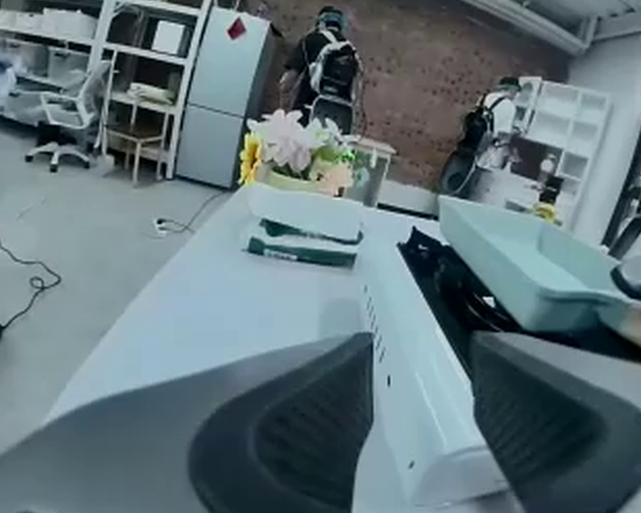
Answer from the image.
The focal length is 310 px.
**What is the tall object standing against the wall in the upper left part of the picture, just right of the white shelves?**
It is a silver-grey refrigerator with a red diamond-shaped decoration on it.

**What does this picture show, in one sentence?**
A gripper reaches over a white table holding a pan on a stove, flowers and a small package, with two people wearing backpacks in the background.

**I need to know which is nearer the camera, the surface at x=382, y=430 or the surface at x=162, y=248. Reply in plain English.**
In this photo, of the surface at x=382, y=430 and the surface at x=162, y=248, the one closer to the camera is the surface at x=382, y=430.

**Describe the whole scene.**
The view looks past two dark gripper jaws onto a white table with a pale green rectangular pan on a stove, a green and white package, and a bunch of flowers. Behind it is a room with a brick wall, shelves, a refrigerator and an office chair. Two people wearing backpacks stand toward the back of the room.

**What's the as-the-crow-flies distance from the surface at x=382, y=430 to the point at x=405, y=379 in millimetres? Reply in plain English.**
The straight-line distance between the surface at x=382, y=430 and the point at x=405, y=379 is 57 mm.

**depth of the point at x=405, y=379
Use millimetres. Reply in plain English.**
Measured from the camera, the point at x=405, y=379 is 187 mm away.

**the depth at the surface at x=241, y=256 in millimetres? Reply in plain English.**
The surface at x=241, y=256 is at a depth of 421 mm.

